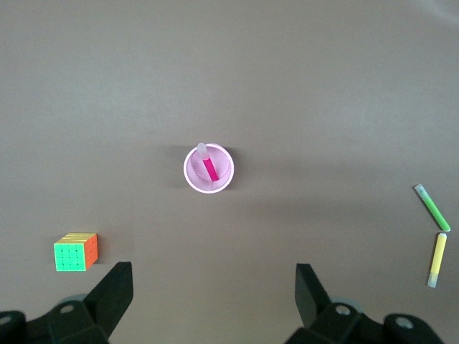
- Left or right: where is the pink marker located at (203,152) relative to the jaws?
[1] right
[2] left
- [2]
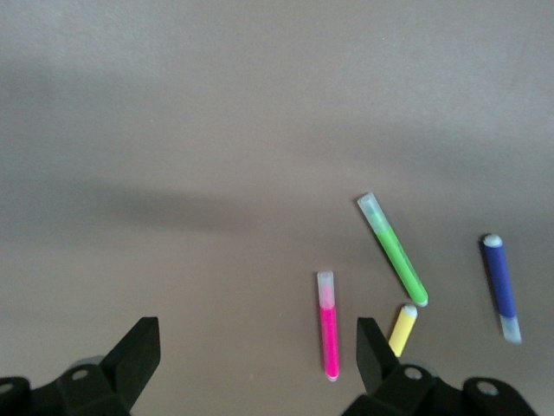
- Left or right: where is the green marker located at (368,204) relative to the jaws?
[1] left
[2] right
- [2]
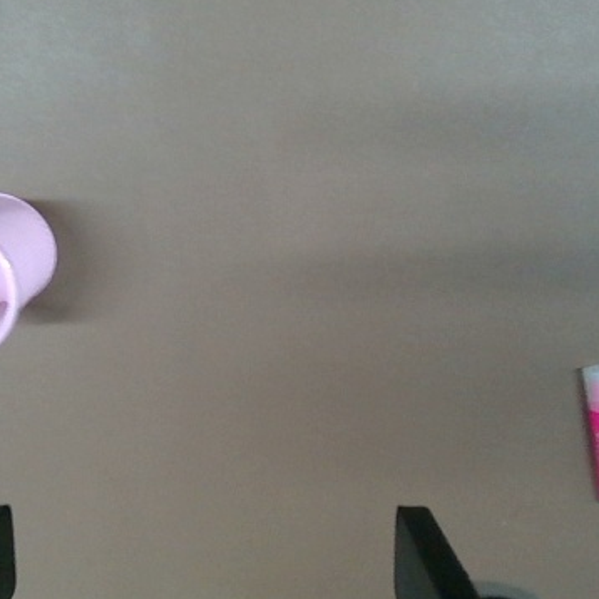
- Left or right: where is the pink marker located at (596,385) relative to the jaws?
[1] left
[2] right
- [2]
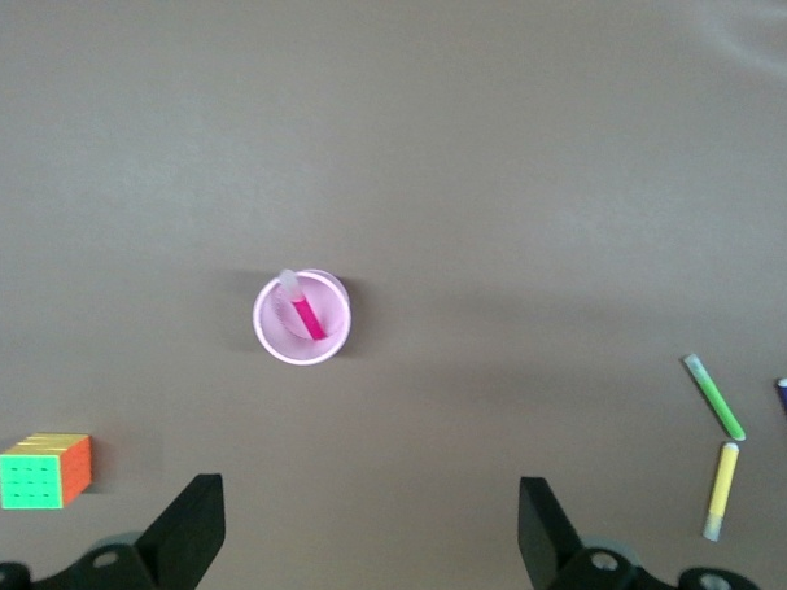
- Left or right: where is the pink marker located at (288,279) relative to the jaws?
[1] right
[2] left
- [2]
